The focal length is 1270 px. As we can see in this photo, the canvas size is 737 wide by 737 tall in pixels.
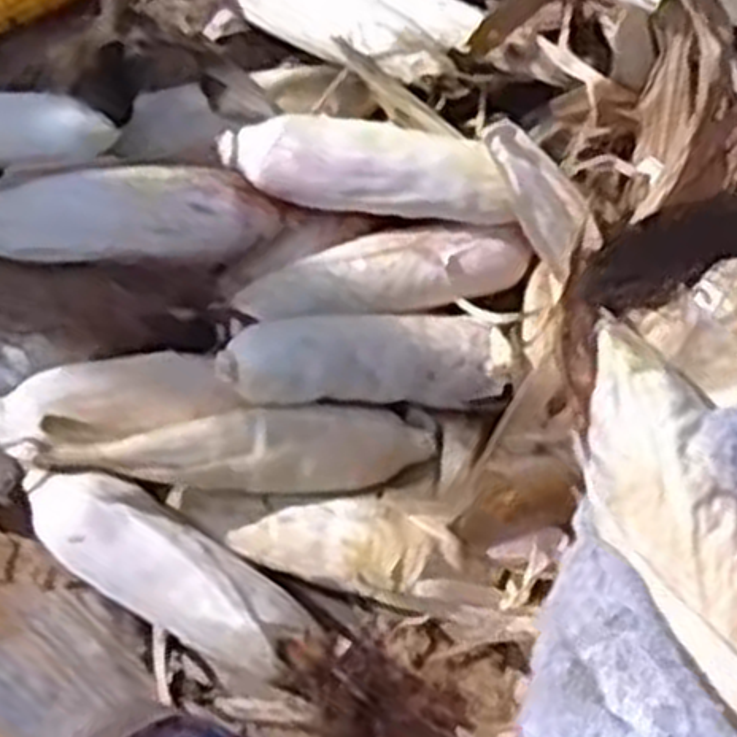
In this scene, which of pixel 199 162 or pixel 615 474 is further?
pixel 199 162

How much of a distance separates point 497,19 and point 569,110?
0.079m

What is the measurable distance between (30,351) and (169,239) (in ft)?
0.394

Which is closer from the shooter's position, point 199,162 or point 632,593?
point 632,593

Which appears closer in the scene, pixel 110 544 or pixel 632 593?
pixel 632 593

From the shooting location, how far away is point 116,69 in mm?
817

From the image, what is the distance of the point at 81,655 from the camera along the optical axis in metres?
0.792

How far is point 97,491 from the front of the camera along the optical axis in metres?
0.755

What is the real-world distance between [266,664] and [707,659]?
40.9cm

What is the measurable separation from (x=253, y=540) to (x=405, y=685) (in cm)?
12.6

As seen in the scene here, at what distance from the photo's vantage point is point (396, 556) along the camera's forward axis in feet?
2.434

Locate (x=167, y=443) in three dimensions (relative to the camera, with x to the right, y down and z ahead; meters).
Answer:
(-0.112, 0.042, 0.737)

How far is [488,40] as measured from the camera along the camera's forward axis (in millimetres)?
844

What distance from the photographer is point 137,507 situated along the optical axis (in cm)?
75.9

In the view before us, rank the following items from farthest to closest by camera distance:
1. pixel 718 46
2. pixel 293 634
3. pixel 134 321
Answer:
pixel 134 321 → pixel 293 634 → pixel 718 46

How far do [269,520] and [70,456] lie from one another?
0.398 feet

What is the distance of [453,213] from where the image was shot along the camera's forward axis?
0.796 metres

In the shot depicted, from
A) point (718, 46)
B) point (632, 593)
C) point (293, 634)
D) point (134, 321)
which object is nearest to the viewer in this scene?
point (632, 593)

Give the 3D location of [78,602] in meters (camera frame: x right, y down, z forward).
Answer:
(-0.174, 0.140, 0.801)

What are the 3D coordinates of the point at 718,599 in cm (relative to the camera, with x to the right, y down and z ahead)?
(10.2, 6.7, 36.9)

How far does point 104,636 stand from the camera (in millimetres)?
793

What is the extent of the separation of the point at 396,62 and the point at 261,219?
0.140 m

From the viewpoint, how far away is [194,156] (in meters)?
0.811
